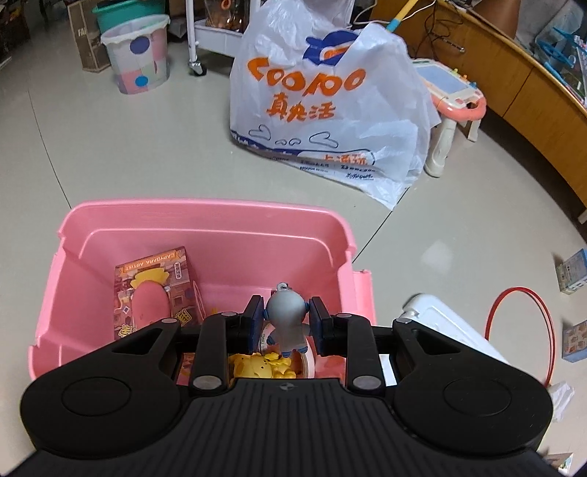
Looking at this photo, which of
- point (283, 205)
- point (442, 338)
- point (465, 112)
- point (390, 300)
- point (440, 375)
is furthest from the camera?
point (465, 112)

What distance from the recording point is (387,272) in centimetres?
39.0

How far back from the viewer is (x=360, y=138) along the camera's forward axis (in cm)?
40.3

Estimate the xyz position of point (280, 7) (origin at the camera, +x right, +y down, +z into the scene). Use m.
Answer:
(-0.009, -0.354, 0.307)

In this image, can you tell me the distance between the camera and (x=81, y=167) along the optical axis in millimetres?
430

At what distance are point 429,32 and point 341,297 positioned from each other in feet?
2.652

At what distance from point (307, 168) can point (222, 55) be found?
560 millimetres

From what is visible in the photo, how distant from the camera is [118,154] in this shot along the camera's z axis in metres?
0.454

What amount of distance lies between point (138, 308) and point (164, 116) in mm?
480

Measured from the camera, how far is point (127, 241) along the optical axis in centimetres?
25.1

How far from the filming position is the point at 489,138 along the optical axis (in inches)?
26.75

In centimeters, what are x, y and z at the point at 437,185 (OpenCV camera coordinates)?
(31.8, -11.0, 50.4)

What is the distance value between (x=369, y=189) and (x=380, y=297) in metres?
0.192

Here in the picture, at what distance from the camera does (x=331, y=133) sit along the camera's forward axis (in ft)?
1.316

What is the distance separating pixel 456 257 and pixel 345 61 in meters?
0.369

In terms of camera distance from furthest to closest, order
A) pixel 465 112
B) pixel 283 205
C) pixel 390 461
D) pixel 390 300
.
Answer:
pixel 465 112
pixel 390 300
pixel 283 205
pixel 390 461

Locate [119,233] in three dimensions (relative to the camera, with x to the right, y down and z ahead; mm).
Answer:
(-171, -5, 242)

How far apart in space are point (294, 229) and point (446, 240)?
0.340 meters

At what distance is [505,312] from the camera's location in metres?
0.371

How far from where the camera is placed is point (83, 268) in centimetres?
21.9

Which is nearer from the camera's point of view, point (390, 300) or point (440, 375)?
point (440, 375)

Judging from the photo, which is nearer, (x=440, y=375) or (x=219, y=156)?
(x=440, y=375)

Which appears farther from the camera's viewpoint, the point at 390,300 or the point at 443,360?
the point at 390,300
